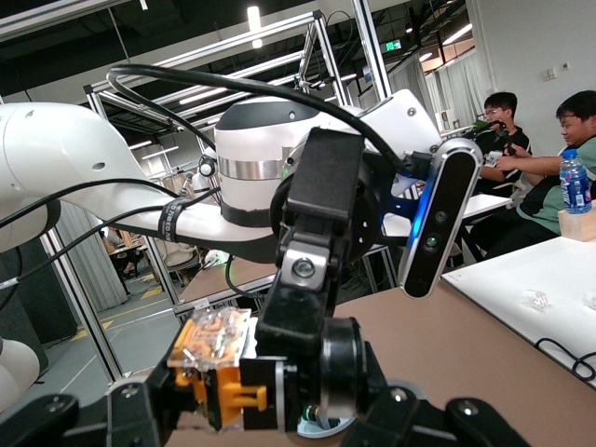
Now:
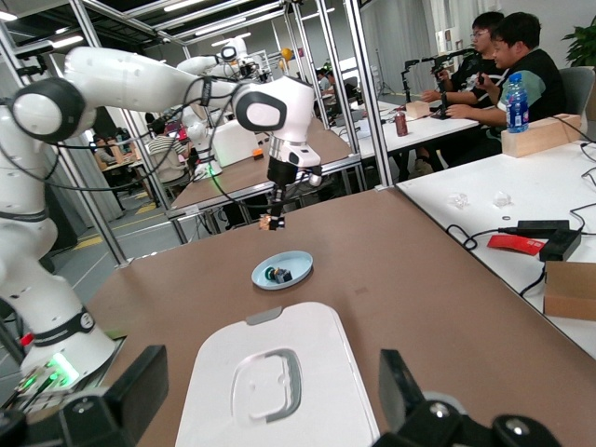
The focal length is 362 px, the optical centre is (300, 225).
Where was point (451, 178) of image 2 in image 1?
[510, 268]
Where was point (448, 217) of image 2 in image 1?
[530, 325]
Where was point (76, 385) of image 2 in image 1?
out of view
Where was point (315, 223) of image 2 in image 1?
hidden
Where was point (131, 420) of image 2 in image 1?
on the gripper
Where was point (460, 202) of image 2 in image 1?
[537, 302]
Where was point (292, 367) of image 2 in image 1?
out of view
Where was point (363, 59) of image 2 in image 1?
hidden
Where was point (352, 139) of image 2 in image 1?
hidden
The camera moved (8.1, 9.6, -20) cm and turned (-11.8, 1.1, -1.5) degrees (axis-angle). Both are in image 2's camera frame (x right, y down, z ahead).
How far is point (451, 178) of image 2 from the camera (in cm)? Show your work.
Same point in image 1: (510, 268)
Lens distortion: small
Without the rotation = (510, 268) rotated by (11.8, -1.1, 1.5) degrees = (500, 198)
Shift in x = 500 - 451 = 49 px
Pixels from centre = 500 - 300 = 200 px
Depth = (focal length * move right - pixels from centre * move ahead) / shift = (362 * 8.1 - 200 * (-20)) / 49 = (2932.2 - (-4000)) / 49 = 6932.2 / 49 = 141.5 cm
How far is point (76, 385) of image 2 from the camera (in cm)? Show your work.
Same point in image 1: out of view, so can't triangulate
Depth ~ 84.0 cm
